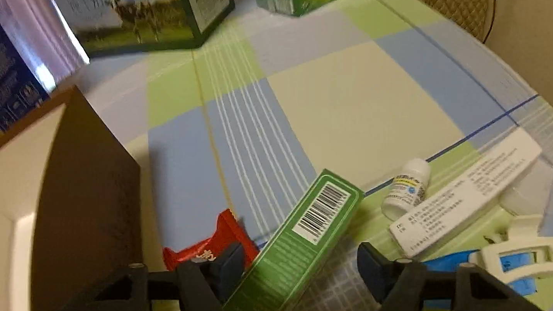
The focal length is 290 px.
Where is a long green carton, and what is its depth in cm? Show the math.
Location: (301, 254)
Edge pixels: (271, 238), (318, 271)
Size in pixels = √((318 - 271)² + (271 - 238)²) = 57 px
Physical size ≈ 3.1 cm
Distance from the camera = focal length · physical size / size in pixels = 290 · 3.1 / 57 = 15.8 cm
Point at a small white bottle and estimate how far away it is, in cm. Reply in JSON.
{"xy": [407, 194], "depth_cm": 19.4}
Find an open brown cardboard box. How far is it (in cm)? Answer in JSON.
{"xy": [77, 203], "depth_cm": 14.4}
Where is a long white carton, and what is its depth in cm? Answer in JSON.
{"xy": [467, 199], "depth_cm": 15.9}
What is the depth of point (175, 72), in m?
0.335
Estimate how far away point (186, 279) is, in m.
0.083
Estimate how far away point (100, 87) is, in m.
0.350
